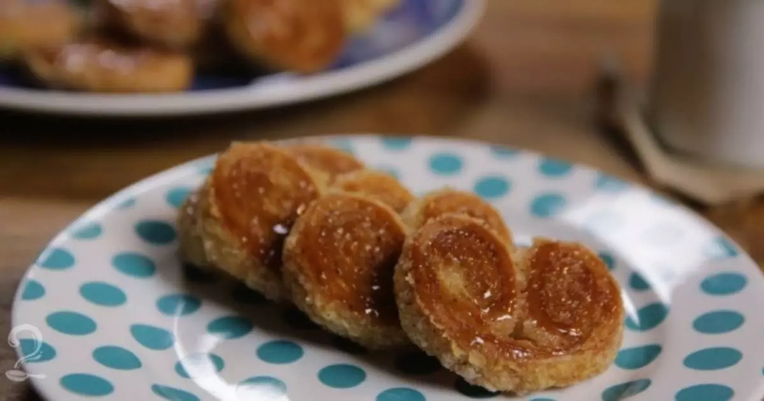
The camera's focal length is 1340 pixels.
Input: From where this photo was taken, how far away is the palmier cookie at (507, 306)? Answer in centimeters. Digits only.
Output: 35.3
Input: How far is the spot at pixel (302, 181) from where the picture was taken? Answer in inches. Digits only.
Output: 15.5
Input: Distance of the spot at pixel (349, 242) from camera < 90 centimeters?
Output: Yes
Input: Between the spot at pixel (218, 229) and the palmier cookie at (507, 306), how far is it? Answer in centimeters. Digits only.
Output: 8.7
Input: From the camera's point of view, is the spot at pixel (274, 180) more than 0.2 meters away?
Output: Yes
